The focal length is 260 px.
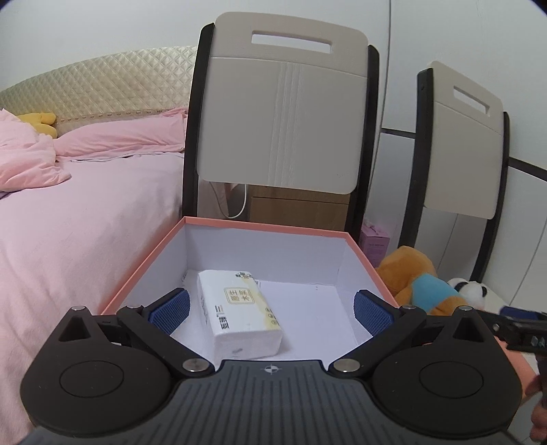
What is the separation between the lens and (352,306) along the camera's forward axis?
1.295 feet

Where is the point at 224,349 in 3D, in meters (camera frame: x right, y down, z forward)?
(-0.055, 0.141, 0.277)

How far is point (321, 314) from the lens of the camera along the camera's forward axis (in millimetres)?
413

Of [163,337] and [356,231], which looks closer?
[163,337]

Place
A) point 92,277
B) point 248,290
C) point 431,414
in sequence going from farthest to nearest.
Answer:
point 248,290 > point 92,277 > point 431,414

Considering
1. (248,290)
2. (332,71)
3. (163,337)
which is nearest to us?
(163,337)

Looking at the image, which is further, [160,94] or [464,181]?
[160,94]

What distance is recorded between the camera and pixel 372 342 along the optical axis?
0.07m

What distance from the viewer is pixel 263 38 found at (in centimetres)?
37.6

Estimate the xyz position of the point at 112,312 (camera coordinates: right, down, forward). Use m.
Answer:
(-0.152, 0.079, 0.202)

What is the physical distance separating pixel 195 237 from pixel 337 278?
0.912 feet

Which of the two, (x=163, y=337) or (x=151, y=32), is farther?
(x=151, y=32)

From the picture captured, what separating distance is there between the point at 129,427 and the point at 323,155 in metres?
0.45

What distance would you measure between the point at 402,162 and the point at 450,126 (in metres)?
0.72

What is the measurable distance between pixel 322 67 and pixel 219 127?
0.22 metres

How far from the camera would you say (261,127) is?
417 millimetres

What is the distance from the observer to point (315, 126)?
1.376ft

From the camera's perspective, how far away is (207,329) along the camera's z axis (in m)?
0.30

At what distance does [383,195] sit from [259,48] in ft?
3.61

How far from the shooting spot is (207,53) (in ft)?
1.21

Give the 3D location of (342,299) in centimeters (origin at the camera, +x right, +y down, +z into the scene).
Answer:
(13.0, 12.6, 44.3)

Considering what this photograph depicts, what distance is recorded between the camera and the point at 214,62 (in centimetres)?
37.6

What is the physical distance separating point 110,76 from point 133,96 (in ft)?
0.65
